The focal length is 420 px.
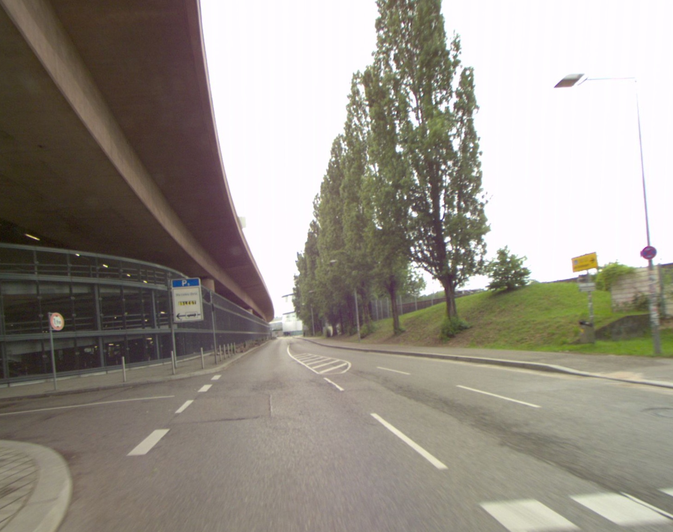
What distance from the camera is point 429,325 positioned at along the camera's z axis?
3332 cm

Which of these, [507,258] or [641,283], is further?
[507,258]

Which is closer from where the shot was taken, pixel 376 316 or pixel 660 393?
pixel 660 393

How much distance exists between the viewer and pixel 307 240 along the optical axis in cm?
7937

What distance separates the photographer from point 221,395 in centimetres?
1088

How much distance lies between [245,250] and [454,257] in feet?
89.0

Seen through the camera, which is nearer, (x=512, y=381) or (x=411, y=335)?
(x=512, y=381)

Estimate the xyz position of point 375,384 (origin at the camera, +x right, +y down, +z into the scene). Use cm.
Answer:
(100, 313, 1077)

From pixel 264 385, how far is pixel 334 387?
3.10 metres

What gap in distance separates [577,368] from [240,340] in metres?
50.9

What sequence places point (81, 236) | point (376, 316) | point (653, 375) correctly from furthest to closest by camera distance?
point (376, 316)
point (81, 236)
point (653, 375)

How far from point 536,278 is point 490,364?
2258 cm

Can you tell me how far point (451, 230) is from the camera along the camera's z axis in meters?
25.5

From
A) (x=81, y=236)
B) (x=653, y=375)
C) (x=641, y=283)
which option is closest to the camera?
(x=653, y=375)

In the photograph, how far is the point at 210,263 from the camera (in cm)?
4481

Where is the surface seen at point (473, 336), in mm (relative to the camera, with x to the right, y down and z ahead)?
(7853, 4179, 24536)

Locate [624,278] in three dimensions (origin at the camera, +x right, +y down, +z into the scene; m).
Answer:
(12.15, 0.64, 18.97)

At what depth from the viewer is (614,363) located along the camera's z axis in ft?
38.4

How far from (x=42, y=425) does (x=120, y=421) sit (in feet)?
6.10

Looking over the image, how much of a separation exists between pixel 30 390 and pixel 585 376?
18323 mm

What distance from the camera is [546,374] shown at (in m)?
11.5

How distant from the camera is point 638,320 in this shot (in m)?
16.8

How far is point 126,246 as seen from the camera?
97.7ft
